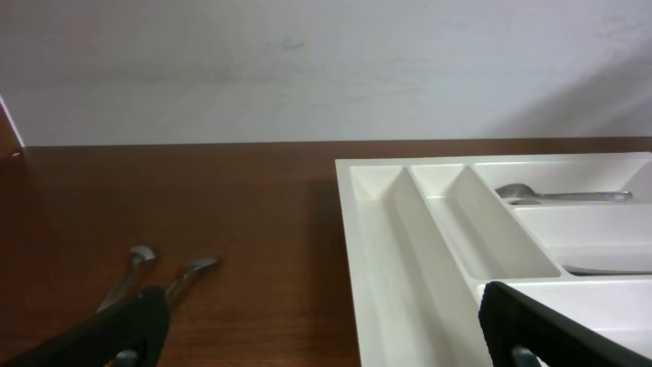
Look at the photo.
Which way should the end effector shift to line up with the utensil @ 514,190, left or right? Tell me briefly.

For the utensil @ 514,190, it's right.

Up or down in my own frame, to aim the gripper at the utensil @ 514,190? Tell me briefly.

It's down in the gripper's frame.

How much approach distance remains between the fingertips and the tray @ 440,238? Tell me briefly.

The tray @ 440,238 is 18.6 centimetres ahead.

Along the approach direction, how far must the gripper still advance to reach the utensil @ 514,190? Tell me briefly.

32.0 centimetres in the pointing direction.

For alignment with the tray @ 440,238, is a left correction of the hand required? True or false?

False.

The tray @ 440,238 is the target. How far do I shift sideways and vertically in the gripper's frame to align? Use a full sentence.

It's 10.7 centimetres right and 10.9 centimetres down in the gripper's frame.

